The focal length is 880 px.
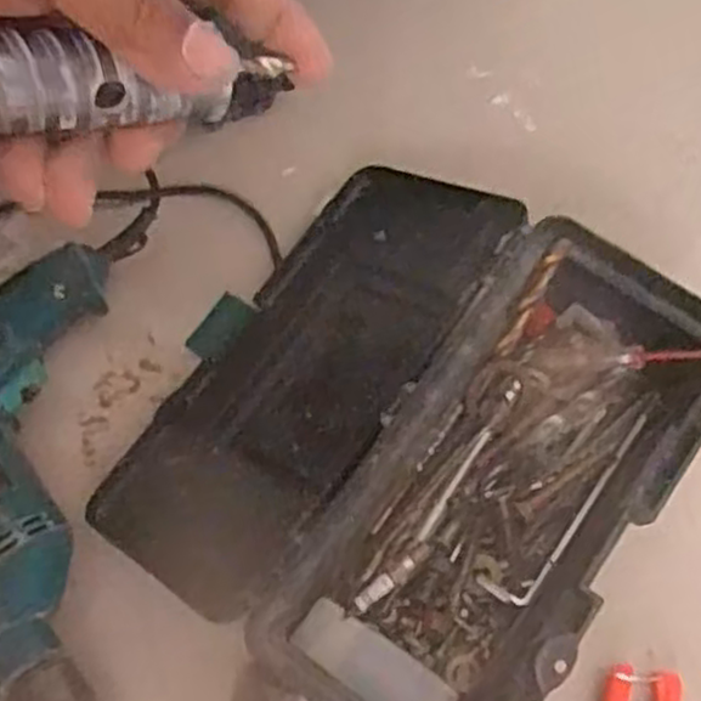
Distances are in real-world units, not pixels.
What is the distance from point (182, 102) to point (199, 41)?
0.027 meters

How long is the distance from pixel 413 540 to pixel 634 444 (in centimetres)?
14.9

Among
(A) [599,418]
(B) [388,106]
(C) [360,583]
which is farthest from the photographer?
(B) [388,106]

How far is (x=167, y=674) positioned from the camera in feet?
1.688

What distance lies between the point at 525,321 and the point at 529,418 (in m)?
0.060

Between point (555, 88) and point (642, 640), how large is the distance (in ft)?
1.319

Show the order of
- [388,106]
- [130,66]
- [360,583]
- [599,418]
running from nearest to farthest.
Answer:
[130,66]
[360,583]
[599,418]
[388,106]

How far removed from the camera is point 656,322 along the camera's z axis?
55.7 cm

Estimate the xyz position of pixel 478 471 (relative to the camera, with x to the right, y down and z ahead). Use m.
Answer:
(0.077, 0.074, 0.526)

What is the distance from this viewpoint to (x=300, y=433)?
513 millimetres

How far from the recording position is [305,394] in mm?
527

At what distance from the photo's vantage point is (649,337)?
0.563 meters

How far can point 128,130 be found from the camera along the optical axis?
27.4 cm

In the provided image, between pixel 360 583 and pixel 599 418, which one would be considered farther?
pixel 599 418

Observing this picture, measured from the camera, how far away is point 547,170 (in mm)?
644

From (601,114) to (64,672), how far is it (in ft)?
1.731

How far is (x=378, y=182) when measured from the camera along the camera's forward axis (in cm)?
59.9

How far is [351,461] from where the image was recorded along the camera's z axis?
0.473m

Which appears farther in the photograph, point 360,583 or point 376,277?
point 376,277

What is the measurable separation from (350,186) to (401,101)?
98 millimetres

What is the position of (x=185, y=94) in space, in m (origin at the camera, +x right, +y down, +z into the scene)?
(-0.050, -0.077, 0.269)

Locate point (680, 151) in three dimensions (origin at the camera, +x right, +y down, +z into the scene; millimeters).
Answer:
(243, -146, 654)

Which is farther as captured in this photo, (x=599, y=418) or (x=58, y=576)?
(x=599, y=418)
